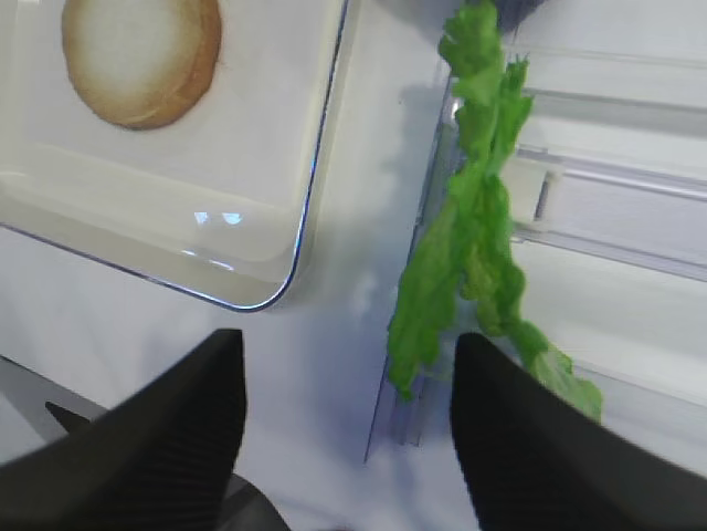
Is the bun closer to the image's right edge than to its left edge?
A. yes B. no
B

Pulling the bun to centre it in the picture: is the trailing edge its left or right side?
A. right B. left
B

